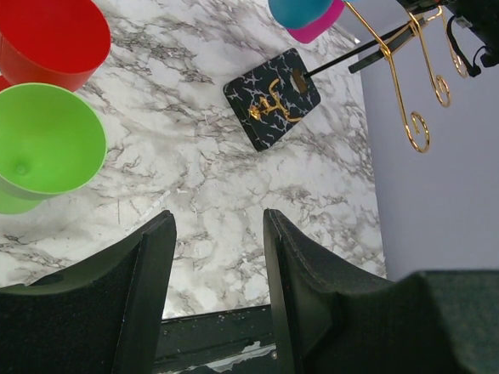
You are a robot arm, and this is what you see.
Best lateral move for the gripper to clear the red cup seen at <51, 36>: right.
The vertical direction in the picture that takes the green cup seen at <42, 148> to the red cup seen at <51, 36> is up.
Direction to move the gripper sideways, away from the green cup seen at <42, 148>: right.
